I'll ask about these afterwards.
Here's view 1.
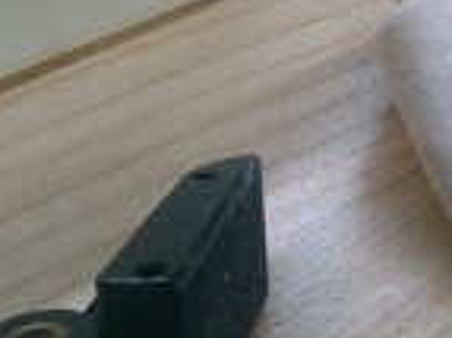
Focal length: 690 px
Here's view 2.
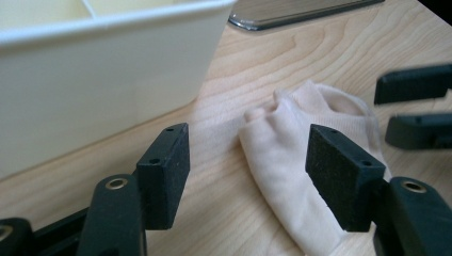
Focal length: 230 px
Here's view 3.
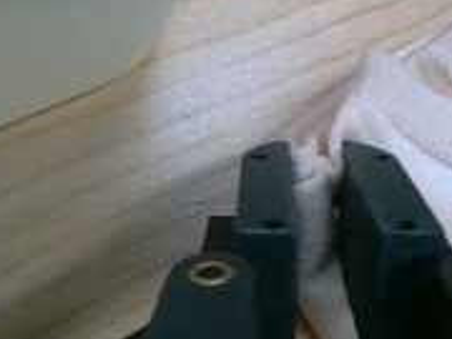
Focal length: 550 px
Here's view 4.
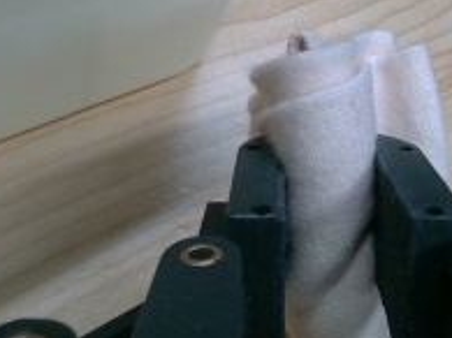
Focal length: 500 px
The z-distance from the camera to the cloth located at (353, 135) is 0.089 m.
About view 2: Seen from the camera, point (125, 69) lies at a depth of 0.088 m.
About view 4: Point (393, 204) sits 0.081 m from the camera.
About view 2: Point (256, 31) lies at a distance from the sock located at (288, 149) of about 0.145 m.
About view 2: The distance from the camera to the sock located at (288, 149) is 0.116 m.
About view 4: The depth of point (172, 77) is 0.172 m.
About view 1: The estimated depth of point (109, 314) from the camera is 0.065 m.
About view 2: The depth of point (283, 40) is 0.224 m.
